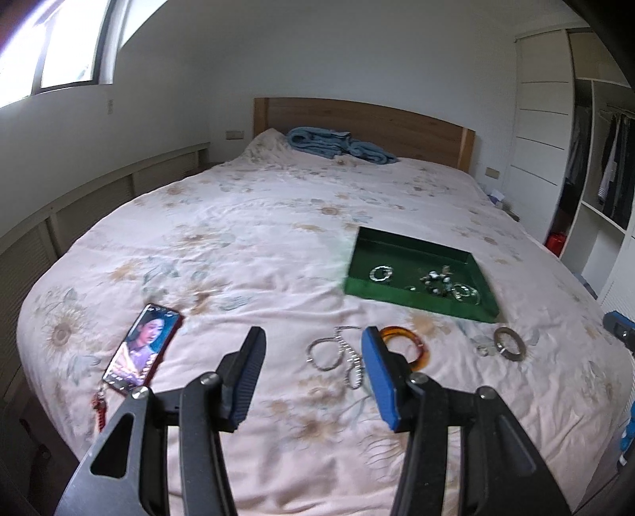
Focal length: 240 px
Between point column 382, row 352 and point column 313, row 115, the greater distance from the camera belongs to point column 313, row 115.
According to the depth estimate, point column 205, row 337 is 305 millimeters from the camera.
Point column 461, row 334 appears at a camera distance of 336 millimeters.
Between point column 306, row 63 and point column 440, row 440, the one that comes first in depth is point column 440, row 440.
